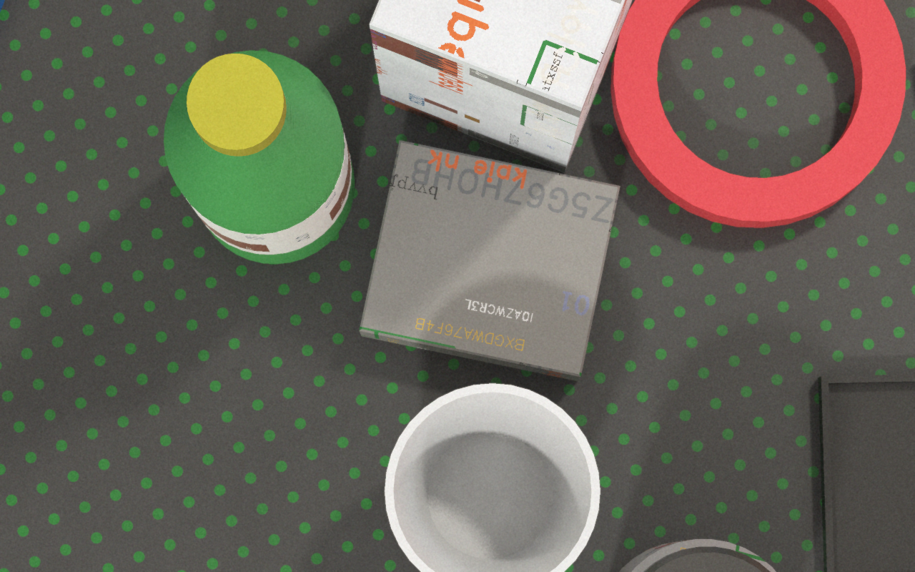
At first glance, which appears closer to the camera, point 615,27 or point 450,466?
point 615,27

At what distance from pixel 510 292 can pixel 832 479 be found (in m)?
0.141

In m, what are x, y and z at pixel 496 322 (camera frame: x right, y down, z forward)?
(0.014, 0.013, 1.264)

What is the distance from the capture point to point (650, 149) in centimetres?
127.6

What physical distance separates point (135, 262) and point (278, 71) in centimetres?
17.9

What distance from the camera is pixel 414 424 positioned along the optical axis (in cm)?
120.5

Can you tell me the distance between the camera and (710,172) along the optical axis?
4.183 feet

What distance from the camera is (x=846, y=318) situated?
4.247 ft

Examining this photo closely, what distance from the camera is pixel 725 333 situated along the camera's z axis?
4.246 feet

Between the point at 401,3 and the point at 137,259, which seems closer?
the point at 401,3

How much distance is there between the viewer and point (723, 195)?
127.4cm

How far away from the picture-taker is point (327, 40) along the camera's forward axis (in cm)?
130.3

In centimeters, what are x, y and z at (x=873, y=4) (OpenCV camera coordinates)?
(15.4, -10.4, 128.0)

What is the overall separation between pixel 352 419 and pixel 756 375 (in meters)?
0.152

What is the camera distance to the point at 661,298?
1295 millimetres

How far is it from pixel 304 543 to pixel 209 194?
0.632ft

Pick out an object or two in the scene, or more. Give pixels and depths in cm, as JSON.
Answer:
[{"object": "cup", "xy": [492, 484], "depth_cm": 128.5}]
